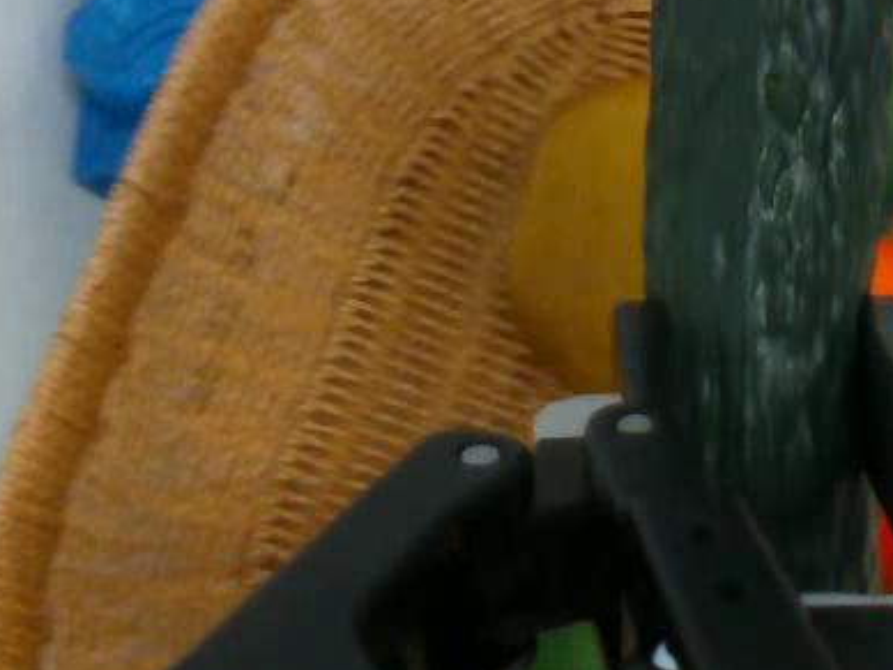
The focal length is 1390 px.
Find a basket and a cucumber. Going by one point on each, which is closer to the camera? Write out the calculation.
Basket: at (263, 337), depth: about 44.4 cm
Cucumber: at (779, 107), depth: about 17.1 cm
Depths: 17.1 < 44.4
Closer to the camera: cucumber
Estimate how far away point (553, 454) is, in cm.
15.7
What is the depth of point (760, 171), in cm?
17.2
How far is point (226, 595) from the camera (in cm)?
43.1
